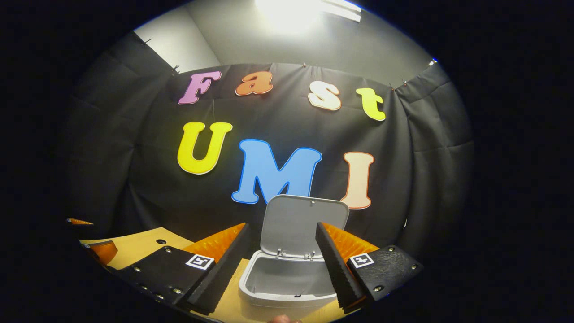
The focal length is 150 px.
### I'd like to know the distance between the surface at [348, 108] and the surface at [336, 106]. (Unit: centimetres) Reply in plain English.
The real-world distance between the surface at [348, 108] and the surface at [336, 106] is approximately 6.5 centimetres.

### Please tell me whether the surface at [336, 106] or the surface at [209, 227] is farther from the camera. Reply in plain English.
Of the surface at [336, 106] and the surface at [209, 227], the more remote from the camera is the surface at [336, 106].

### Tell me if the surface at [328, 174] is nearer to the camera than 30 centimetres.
No

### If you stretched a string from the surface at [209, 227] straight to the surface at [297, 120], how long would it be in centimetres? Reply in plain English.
Taking depth into account, the surface at [209, 227] and the surface at [297, 120] are 69.6 centimetres apart.

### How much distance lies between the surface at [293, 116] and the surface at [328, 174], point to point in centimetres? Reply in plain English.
The vector from the surface at [293, 116] to the surface at [328, 174] has a length of 33.0 centimetres.

